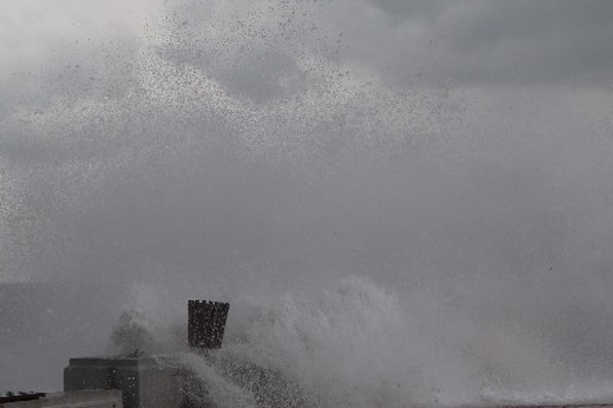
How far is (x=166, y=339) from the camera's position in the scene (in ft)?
63.4

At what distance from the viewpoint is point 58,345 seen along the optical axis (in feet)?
127

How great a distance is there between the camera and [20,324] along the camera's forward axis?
7646 centimetres

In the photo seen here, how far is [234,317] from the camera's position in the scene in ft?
67.2

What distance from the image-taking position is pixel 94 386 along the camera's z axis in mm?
17076

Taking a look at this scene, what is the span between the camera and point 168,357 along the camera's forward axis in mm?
17553

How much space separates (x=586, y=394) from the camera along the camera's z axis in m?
21.0

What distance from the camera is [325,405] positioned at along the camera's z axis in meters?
19.0
